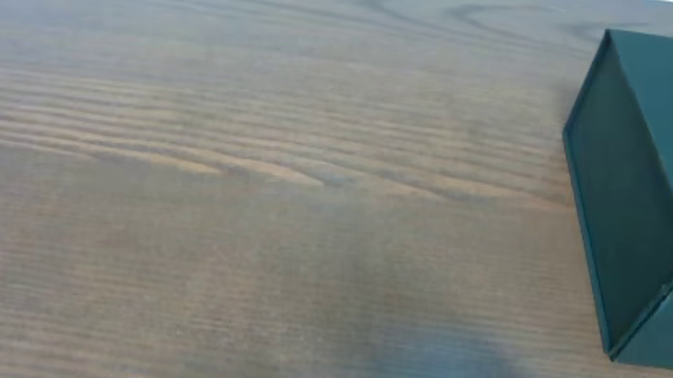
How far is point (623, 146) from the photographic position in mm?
263

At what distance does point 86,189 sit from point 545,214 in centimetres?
26.6

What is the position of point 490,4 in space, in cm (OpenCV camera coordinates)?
(15.1, -18.0, 51.2)

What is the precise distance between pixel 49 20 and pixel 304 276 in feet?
1.053

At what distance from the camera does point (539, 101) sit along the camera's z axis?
0.395 metres

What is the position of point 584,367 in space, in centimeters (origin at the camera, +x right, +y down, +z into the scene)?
(11.8, 8.5, 23.5)

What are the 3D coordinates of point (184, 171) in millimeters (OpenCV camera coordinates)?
(-89, -10, 323)

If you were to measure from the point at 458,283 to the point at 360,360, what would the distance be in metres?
0.069

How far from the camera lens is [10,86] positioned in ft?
1.231

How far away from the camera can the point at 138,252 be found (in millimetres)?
279

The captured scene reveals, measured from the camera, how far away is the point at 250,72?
0.404m

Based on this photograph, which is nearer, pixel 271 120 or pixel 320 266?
pixel 320 266

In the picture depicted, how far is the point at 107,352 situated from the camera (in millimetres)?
238

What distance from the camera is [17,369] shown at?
9.11 inches

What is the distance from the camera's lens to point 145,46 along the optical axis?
0.422 metres

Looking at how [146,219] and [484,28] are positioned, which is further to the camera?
[484,28]

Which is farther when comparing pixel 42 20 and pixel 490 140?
pixel 42 20

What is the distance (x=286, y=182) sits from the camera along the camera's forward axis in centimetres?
32.0

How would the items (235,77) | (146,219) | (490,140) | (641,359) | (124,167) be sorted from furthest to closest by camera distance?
1. (235,77)
2. (490,140)
3. (124,167)
4. (146,219)
5. (641,359)

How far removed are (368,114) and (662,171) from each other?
0.200 m

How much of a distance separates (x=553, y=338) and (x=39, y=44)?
16.02 inches

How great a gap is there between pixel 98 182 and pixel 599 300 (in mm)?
283

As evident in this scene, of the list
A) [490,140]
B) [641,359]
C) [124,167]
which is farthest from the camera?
[490,140]
